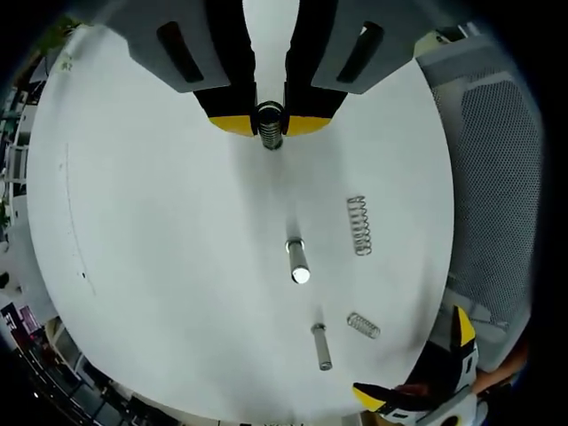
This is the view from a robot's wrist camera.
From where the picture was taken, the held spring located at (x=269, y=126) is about 112 mm away.
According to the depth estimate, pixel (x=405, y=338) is 187 mm from the camera.
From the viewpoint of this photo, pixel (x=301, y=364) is 195 mm away.
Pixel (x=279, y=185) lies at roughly 157 mm from the camera.
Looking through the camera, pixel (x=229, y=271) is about 172 mm away.
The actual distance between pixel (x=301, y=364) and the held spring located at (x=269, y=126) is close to 275 mm.
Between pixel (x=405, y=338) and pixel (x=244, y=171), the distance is 314 mm.
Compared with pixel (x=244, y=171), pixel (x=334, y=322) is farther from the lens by 24 mm.
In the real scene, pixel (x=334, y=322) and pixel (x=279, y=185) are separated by 160 mm, point to point.
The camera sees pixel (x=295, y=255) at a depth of 136 mm.
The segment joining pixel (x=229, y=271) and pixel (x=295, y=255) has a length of 74 mm.
